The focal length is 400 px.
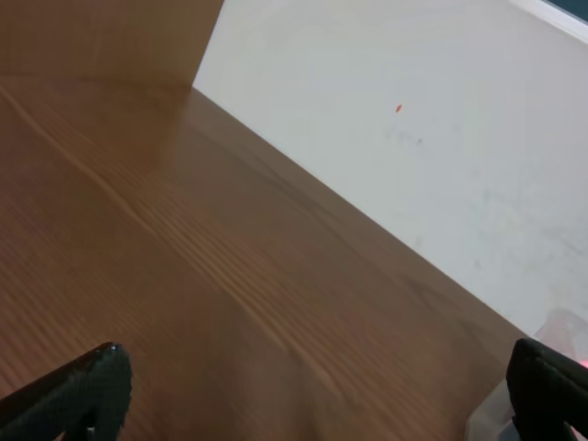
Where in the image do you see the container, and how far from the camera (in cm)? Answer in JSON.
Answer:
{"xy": [486, 419], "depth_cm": 33.8}

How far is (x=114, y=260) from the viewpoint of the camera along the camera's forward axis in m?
0.330

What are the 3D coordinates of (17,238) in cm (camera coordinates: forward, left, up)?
(30.4, 20.6, -1.3)

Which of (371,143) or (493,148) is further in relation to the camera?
(371,143)

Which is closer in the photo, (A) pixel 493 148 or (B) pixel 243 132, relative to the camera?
(A) pixel 493 148

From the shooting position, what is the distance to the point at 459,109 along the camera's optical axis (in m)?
0.541

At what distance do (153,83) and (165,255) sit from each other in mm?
417

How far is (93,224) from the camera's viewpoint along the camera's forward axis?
35.1 cm

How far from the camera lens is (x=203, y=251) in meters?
0.390

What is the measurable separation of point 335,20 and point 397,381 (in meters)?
0.508

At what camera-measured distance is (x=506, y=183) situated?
20.97 inches

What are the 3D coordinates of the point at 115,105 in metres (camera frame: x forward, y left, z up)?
(0.543, 0.239, 0.154)

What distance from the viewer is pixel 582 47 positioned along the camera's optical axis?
463mm

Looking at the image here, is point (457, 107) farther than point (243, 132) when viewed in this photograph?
No

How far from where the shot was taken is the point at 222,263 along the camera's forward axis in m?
0.388

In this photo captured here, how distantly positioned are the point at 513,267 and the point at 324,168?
0.323 meters

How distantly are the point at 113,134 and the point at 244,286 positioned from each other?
25.9 cm

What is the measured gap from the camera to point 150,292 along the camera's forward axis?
321mm
